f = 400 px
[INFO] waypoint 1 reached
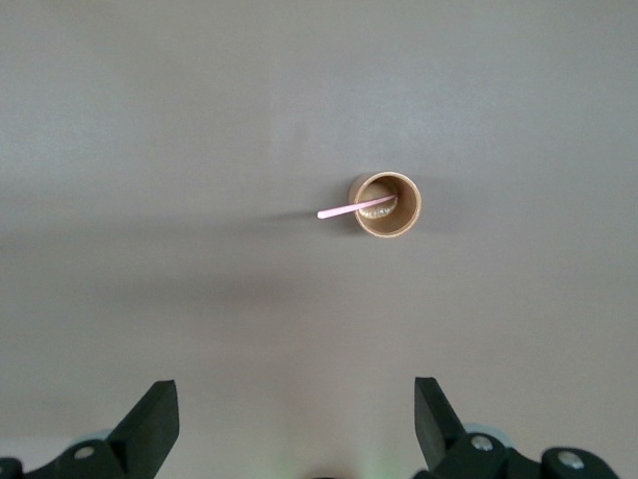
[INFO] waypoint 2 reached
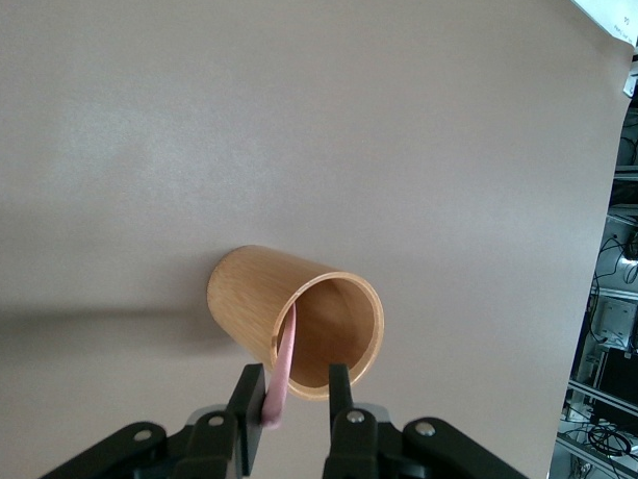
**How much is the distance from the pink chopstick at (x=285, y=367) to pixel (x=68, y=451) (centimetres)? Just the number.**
21.9

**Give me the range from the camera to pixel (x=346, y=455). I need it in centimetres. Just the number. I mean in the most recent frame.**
9.4

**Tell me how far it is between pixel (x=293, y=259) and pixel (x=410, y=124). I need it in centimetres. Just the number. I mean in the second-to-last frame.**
26.7

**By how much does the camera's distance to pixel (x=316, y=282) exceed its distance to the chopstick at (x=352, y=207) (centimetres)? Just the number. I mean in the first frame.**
9.2

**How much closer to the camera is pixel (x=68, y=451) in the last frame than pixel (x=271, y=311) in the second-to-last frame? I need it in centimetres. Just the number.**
36.1

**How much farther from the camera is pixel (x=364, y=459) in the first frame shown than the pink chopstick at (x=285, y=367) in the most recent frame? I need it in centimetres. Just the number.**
52.0

